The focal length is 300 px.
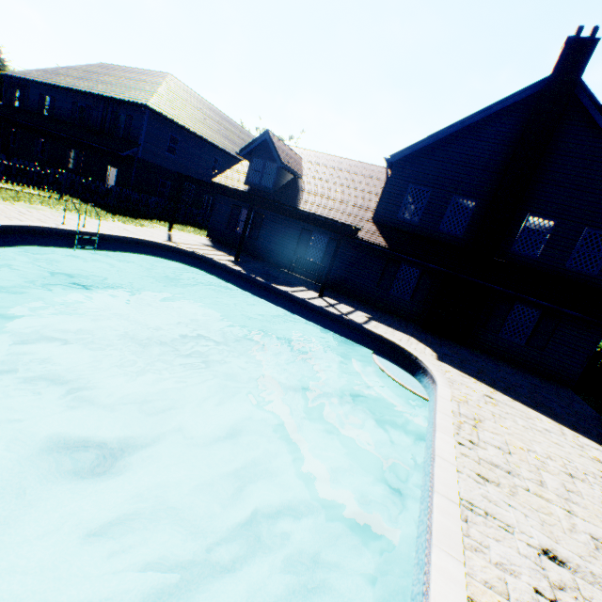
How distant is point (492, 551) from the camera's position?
3.24 m

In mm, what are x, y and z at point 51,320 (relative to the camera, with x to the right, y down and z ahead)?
(-7694, 594, 9273)

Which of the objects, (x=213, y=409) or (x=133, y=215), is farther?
(x=133, y=215)

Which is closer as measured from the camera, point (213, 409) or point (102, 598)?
point (102, 598)

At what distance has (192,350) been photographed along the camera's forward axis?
33.9ft

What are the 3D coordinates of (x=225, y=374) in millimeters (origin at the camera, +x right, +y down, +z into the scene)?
(-2404, 2344, 9555)

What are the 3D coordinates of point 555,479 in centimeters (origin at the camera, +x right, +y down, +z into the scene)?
(431, 302, 509)

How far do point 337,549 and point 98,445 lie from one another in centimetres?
484

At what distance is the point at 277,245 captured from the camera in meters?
17.5

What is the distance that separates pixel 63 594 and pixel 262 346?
358 inches

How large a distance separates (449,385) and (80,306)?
12.2m

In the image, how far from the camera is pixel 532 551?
11.2 ft

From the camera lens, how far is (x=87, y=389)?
7.02m

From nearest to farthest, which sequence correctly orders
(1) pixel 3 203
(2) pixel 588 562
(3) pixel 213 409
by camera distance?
(2) pixel 588 562 < (3) pixel 213 409 < (1) pixel 3 203

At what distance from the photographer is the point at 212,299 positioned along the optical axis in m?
13.5

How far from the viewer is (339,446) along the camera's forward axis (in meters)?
6.93

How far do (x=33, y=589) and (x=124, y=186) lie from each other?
2457 cm

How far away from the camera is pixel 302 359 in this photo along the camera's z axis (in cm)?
1077

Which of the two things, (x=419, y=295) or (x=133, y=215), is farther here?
(x=133, y=215)

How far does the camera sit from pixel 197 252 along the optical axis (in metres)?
13.5

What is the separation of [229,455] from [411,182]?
13669 millimetres

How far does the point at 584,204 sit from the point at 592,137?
2485 mm

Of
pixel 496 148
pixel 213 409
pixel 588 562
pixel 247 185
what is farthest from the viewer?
pixel 247 185
